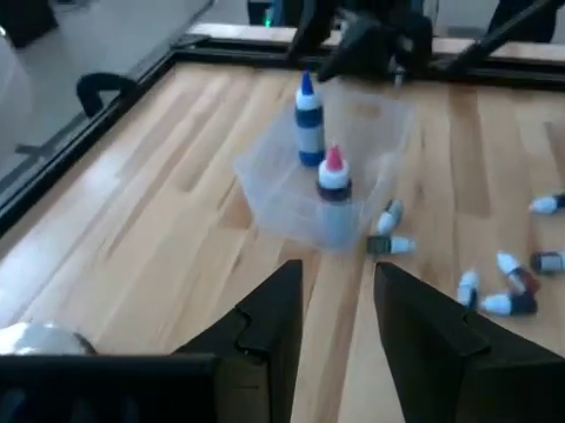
Tell me the distance from the viewpoint to the spot at pixel (284, 73).
Answer:
Approx. 26.8 in.
In this picture, how far from the camera is the spot at pixel (485, 300)?
Answer:
Approx. 13.0 in.
please estimate depth for the spot at pixel (55, 60)
Answer:
Approx. 107.7 in.
From the camera, how far is the spot at pixel (403, 31)?
Answer:
Approx. 15.2 in.
What's the range from the camera to the spot at pixel (453, 253)?
Answer:
Approx. 15.0 in.
Does the gap between the lens and the spot at pixel (457, 116) exceed 30 in? (Y/N)
Answer:
N.
